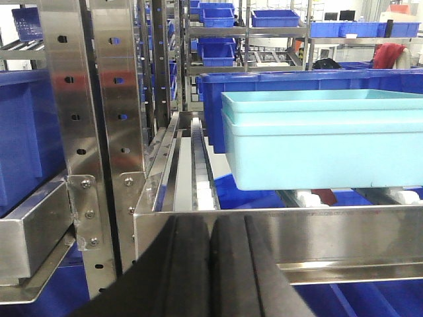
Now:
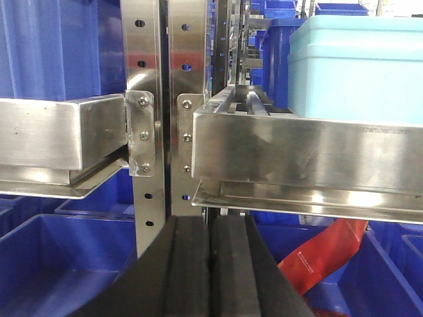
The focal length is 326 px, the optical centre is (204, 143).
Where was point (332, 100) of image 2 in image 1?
[257, 170]
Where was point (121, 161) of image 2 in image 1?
[69, 238]
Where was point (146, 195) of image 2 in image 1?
[96, 266]
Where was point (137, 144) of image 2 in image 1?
[83, 222]
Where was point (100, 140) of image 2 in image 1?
[46, 237]
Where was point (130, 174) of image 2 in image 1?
[79, 249]
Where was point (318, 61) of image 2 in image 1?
[243, 139]
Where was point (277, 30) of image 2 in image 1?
[209, 84]
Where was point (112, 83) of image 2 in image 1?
[52, 161]
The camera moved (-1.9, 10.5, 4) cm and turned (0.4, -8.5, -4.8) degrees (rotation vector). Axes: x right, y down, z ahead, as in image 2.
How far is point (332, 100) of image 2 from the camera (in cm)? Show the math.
Same point in image 1: (257, 170)
Lens distortion: small
Without the rotation = (257, 170) rotated by (-0.4, 8.5, 4.8) degrees = (306, 180)
Shift in y = 180 - 100 = 80 px
Pixels from centre = 180 - 143 = 37 px
Depth = (focal length * move down - pixels from centre * move ahead) / shift = (326 * 10.5 - 37 * 4) / 80 = (3423 - 148) / 80 = 3275 / 80 = 40.9 cm
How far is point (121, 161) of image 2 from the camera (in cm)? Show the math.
Same point in image 1: (69, 238)
Lens distortion: small
Without the rotation = (69, 238) rotated by (-0.4, 8.5, 4.8) degrees = (115, 227)
Shift in y = 227 - 161 = 66 px
Pixels from centre = 227 - 143 = 84 px
Depth = (focal length * move down - pixels from centre * move ahead) / shift = (326 * 10.5 - 84 * 4) / 66 = (3423 - 336) / 66 = 3087 / 66 = 46.8 cm
